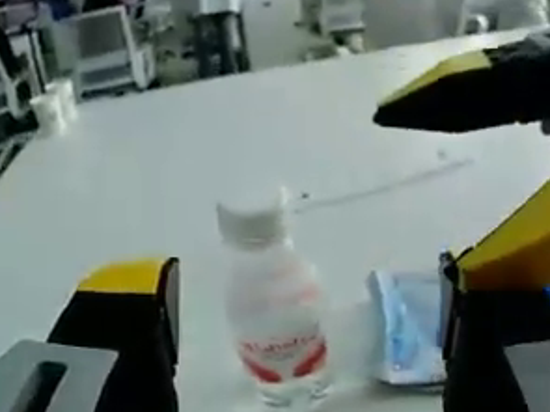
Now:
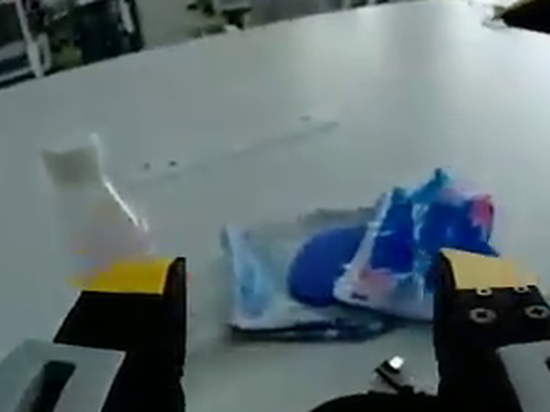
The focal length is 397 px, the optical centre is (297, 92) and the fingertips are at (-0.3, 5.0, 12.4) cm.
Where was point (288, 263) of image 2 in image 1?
[435, 312]
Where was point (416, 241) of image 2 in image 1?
out of view
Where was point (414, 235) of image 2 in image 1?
out of view
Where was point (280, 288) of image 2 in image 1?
[429, 339]
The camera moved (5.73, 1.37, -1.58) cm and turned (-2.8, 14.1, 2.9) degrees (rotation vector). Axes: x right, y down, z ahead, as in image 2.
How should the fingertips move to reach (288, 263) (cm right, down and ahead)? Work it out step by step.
Same point in image 1: (435, 312)
Lens distortion: too large to triangulate
Depth ≈ 30.6 cm
Right of the camera ≈ -0.8 cm
Down from the camera ≈ 14.2 cm
Offset = (right, down, depth) - fingertips = (-0.8, 14.2, 30.6) - (-0.3, 5.0, 12.4) = (-0.5, 9.2, 18.2) cm
Would the fingertips close on that exact spot? no
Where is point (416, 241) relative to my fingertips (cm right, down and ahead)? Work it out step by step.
Same point in image 1: out of view, so can't triangulate
Depth ≈ 25.9 cm
Right of the camera ≈ 8.4 cm
Down from the camera ≈ 10.6 cm
Offset = (right, down, depth) - fingertips = (8.4, 10.6, 25.9) - (-0.3, 5.0, 12.4) = (8.7, 5.6, 13.5) cm
Would the fingertips close on that exact spot? no
